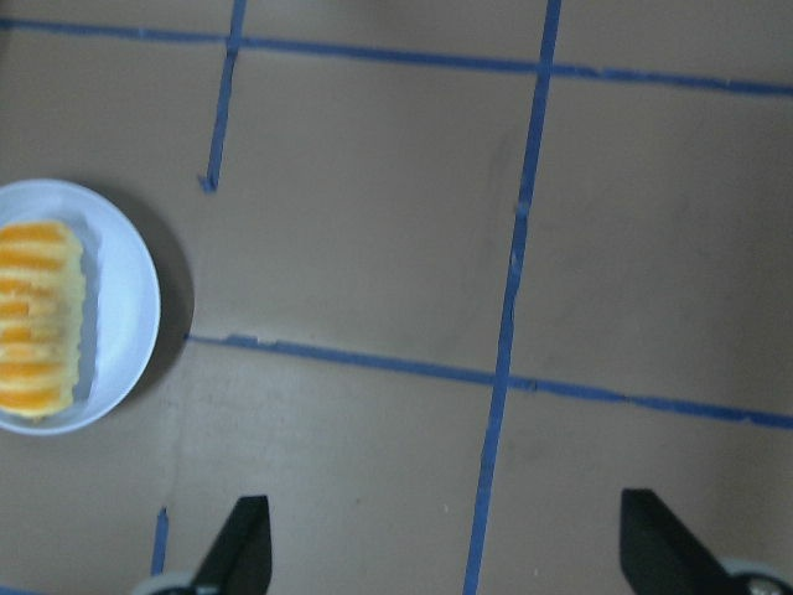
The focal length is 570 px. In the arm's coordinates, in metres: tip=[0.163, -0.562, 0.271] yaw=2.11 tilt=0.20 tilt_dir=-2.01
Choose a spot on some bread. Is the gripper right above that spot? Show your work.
Bread: at (42, 282)
Going straight down, the gripper lands at: (459, 401)
Offset right in the picture ~ -0.304 m
Offset up in the picture ~ 0.094 m
Picture right, in the arm's axes = (cos(yaw), sin(yaw)) = (cos(2.11), sin(2.11)) = (-0.513, 0.858)
Picture up, in the arm's axes = (-sin(yaw), cos(yaw)) = (-0.858, -0.513)
Move = offset right * picture right + offset up * picture up = -0.304 * (-0.513, 0.858) + 0.094 * (-0.858, -0.513) = (0.075, -0.309) m
Target = tip + move = (0.163, -0.562) + (0.075, -0.309) = (0.238, -0.871) m
Length of the move = sqrt(0.075**2 + (-0.309)**2) = 0.318 m
Lined up (within 0.02 m)? 0.318 >= 0.02, so no
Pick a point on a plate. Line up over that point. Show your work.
Plate: at (122, 288)
Going straight down, the gripper lands at: (459, 401)
Offset right in the picture ~ -0.265 m
Offset up in the picture ~ 0.092 m
Picture right, in the arm's axes = (cos(yaw), sin(yaw)) = (cos(2.11), sin(2.11)) = (-0.513, 0.858)
Picture up, in the arm's axes = (-sin(yaw), cos(yaw)) = (-0.858, -0.513)
Move = offset right * picture right + offset up * picture up = -0.265 * (-0.513, 0.858) + 0.092 * (-0.858, -0.513) = (0.057, -0.275) m
Target = tip + move = (0.163, -0.562) + (0.057, -0.275) = (0.220, -0.837) m
Length of the move = sqrt(0.057**2 + (-0.275)**2) = 0.281 m
Lined up already (within 0.02 m)? 0.281 >= 0.02, so no
